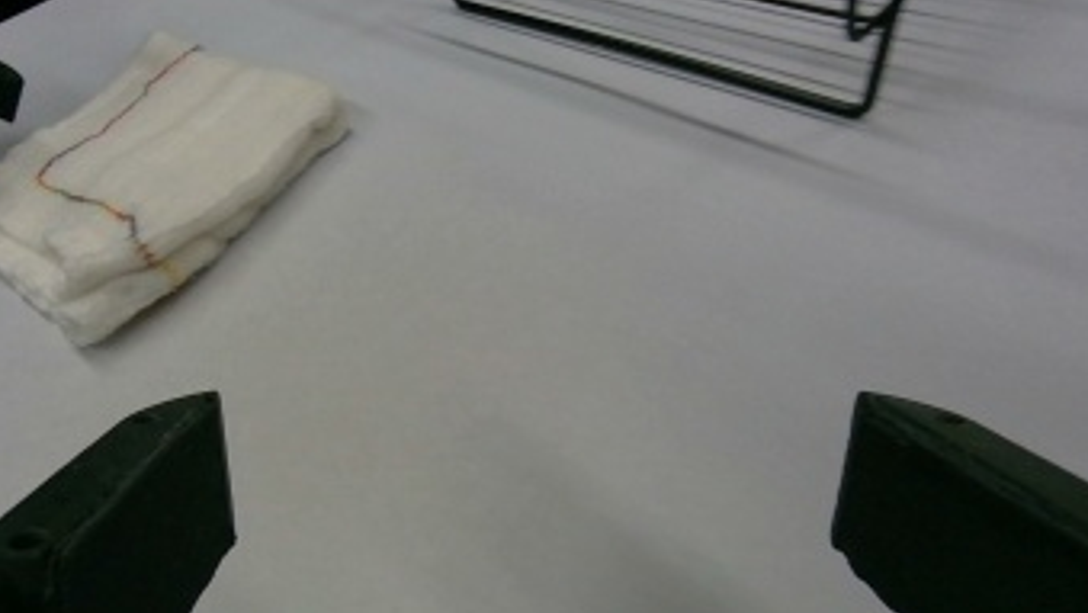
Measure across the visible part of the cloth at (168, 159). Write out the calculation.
Real size: about 13.3 cm
Edges: (6, 277), (287, 74)
Size in pixels = sqrt((287 - 6)^2 + (277 - 74)^2) = 347 px
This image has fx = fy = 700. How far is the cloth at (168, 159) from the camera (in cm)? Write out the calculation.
Depth = focal length * real size / size in pixels = 700 * 13.3 / 347 = 26.8 cm
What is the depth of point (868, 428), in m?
0.087
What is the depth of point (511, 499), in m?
0.166
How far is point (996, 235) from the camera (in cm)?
18.5
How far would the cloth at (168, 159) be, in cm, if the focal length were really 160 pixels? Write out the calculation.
Depth = focal length * real size / size in pixels = 160 * 13.3 / 347 = 6.1 cm
